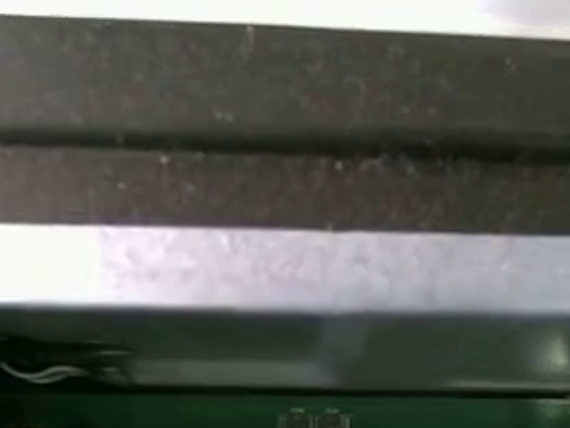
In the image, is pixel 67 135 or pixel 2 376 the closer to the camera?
pixel 67 135

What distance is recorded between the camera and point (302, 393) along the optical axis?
19.1 centimetres

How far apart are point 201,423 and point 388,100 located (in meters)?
0.15

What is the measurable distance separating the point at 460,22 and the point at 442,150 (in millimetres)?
215

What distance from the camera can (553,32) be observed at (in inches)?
9.81

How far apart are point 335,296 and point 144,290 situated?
0.038ft

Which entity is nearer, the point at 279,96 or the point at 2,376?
the point at 279,96

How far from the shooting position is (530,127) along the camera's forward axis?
48 millimetres

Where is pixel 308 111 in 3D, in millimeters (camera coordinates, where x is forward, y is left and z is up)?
(49, -2, 6)

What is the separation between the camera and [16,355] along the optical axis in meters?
0.17

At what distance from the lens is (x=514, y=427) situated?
185mm

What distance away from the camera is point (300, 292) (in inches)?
1.85

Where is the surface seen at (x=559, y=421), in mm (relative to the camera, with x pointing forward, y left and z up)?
(185, -69, -52)

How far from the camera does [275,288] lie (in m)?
0.05

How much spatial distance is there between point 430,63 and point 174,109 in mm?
16

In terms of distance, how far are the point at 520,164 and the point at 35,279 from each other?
0.101 feet

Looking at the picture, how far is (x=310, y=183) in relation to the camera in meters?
0.05

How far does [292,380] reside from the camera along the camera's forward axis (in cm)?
18.7

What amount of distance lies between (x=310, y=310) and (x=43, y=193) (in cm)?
1.8

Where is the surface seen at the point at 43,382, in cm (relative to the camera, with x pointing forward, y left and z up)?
(17.6, 5.4, -3.8)

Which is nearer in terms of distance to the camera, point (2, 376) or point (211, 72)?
point (211, 72)
